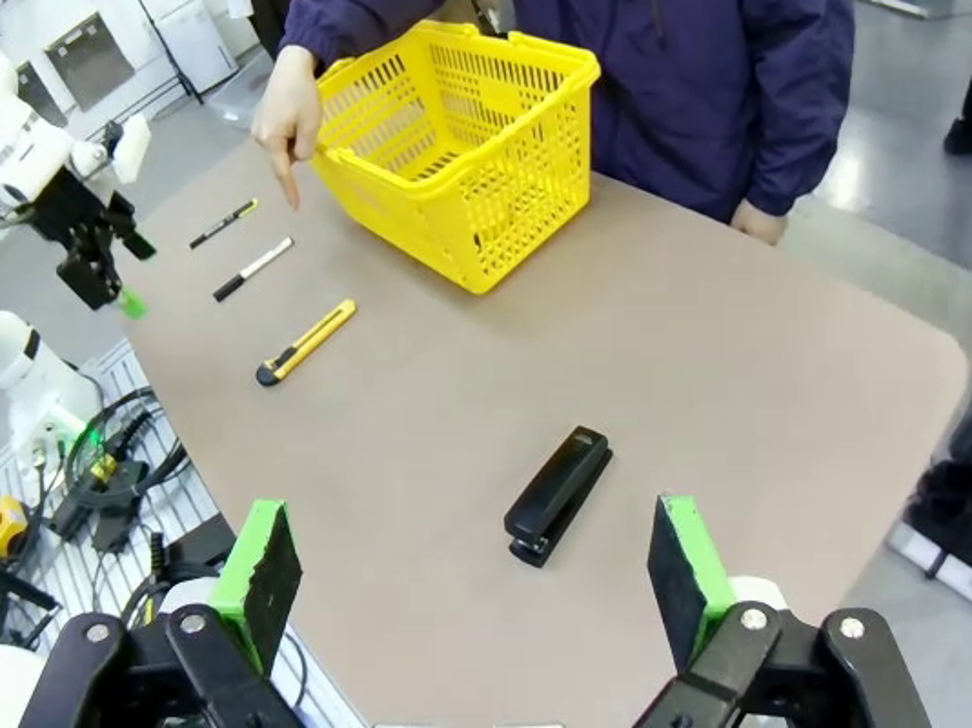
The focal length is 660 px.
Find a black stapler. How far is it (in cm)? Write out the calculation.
Location: (559, 490)
Opposite edges: (516, 553), (594, 431)
Span in the image = √((594 − 516)² + (553 − 431)²) = 145 px
Actual span ≈ 12.0 cm
Distance from the camera = focal length × actual span / span in the image = 660 × 12.0 / 145 = 54.6 cm
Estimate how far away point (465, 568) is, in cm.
52.4
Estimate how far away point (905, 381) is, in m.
0.499
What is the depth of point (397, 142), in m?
0.901
